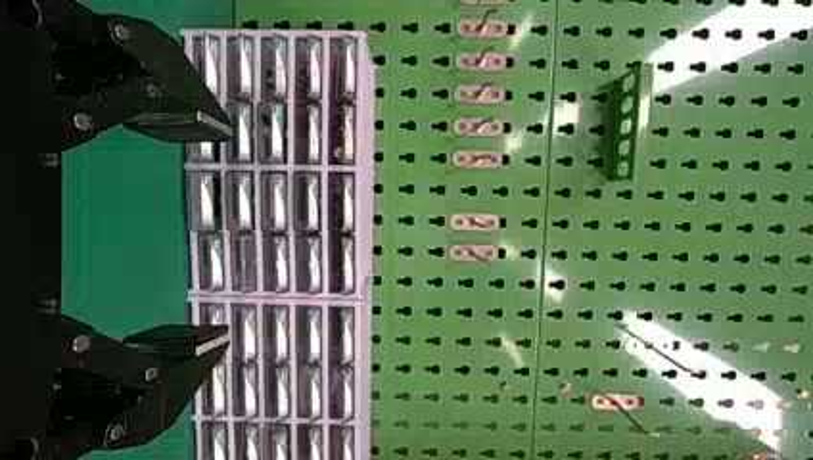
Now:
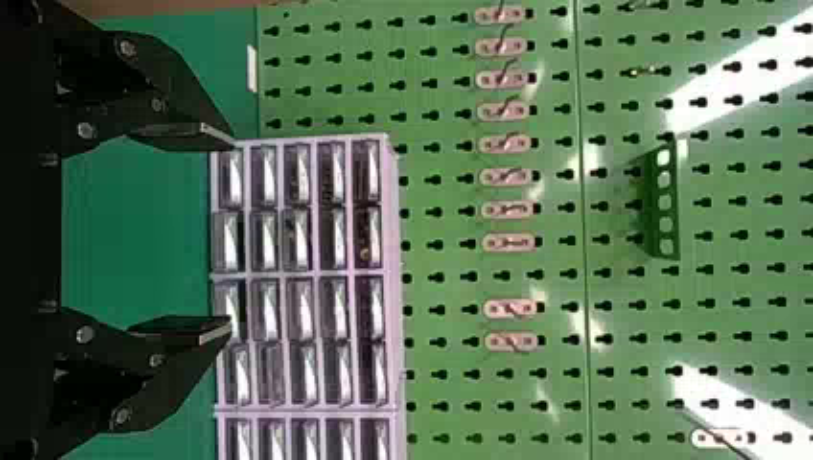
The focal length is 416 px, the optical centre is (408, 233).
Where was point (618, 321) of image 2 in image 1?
[572, 238]
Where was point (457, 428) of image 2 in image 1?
[418, 331]
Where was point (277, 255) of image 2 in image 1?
[252, 148]
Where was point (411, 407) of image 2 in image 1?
[377, 311]
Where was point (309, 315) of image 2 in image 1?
[282, 207]
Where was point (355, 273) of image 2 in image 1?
[328, 169]
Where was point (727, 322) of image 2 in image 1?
[669, 244]
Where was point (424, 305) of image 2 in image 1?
[394, 215]
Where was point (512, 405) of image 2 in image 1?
[470, 311]
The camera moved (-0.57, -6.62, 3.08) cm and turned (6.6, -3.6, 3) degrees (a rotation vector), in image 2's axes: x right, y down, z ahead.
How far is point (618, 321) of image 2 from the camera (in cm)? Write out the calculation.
Same point in image 1: (572, 238)
Lens distortion: small
Without the rotation = (572, 238) rotated by (-6.6, 3.6, -3) degrees = (606, 277)
Disparity in y = 277 - 321 = -44 px
Pixels from centre = 277 - 233 = 44 px
Depth = (focal length * move down - pixels from centre * move ahead) / disparity = (416 * (-6.62) - 44 * 3.08) / (-44) = (-2753.92 - 135.52) / (-44) = -2889.44 / (-44) = 65.7 cm
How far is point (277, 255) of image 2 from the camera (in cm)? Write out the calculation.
Same point in image 1: (252, 148)
Lens distortion: small
Without the rotation = (252, 148) rotated by (-6.6, 3.6, -3) degrees = (280, 205)
Disparity in y = 205 - 255 = -50 px
Pixels from centre = 205 - 233 = -28 px
Depth = (focal length * move down - pixels from centre * move ahead) / disparity = (416 * (-6.62) - (-28) * 3.08) / (-50) = (-2753.92 - (-86.24)) / (-50) = -2667.68 / (-50) = 53.4 cm
